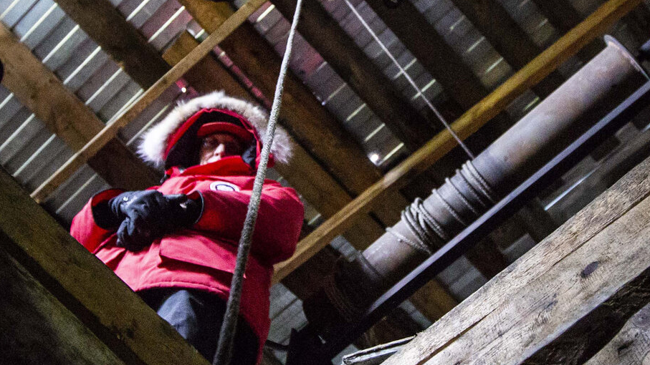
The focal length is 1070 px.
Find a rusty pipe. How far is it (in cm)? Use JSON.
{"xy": [489, 176], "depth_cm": 319.4}
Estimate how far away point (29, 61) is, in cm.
393.4
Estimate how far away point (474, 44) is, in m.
4.242
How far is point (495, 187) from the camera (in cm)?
320.2
